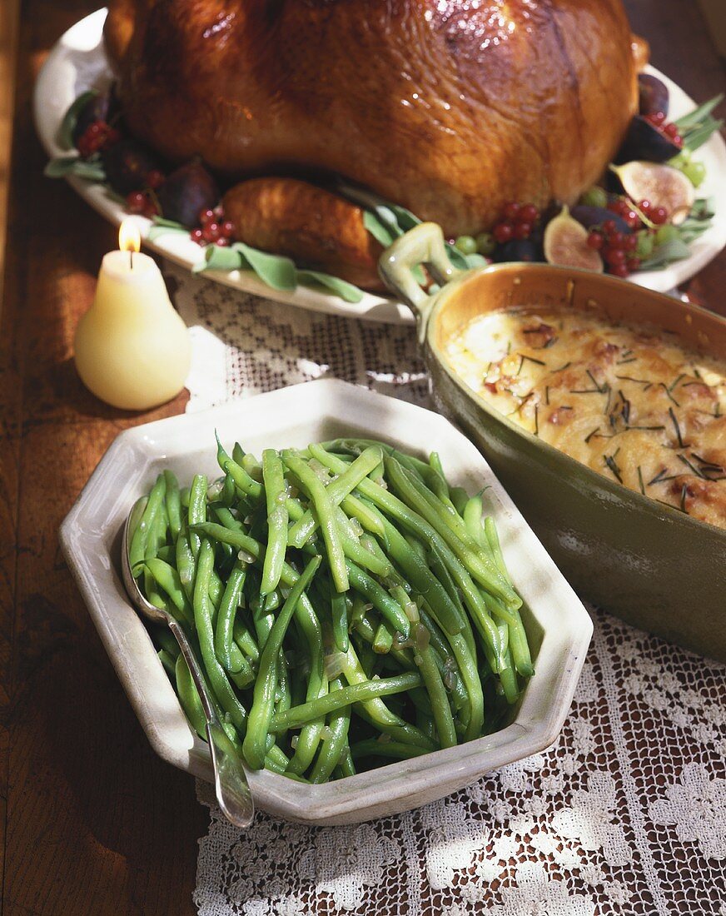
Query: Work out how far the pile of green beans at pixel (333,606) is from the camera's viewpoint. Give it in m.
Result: 0.660 meters
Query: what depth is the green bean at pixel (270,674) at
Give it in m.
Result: 0.646 meters
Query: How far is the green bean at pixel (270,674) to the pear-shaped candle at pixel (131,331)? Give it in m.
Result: 0.258 meters
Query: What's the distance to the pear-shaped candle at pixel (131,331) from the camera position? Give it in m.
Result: 0.814 meters
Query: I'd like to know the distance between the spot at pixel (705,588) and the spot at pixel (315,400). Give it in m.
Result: 0.226 meters
